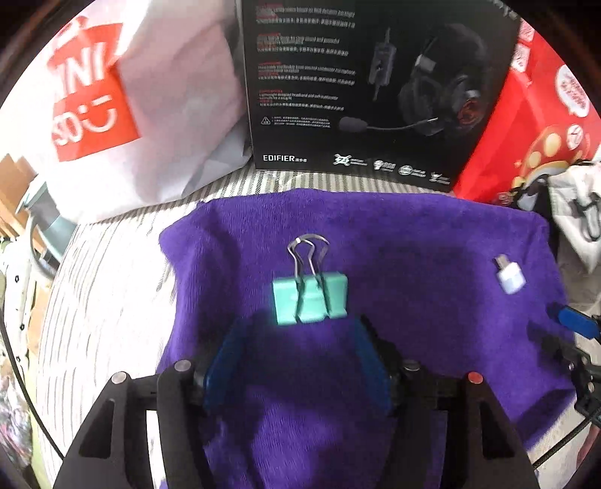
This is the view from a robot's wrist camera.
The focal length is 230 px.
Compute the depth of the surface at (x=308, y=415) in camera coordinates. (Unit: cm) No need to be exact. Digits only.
11
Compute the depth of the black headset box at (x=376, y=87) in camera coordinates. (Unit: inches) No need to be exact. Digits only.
5
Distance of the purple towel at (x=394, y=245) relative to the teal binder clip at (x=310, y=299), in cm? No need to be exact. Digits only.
8
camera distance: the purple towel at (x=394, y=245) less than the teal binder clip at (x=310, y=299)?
No
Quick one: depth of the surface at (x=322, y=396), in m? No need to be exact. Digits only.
0.11
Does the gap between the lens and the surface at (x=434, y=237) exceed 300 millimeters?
No
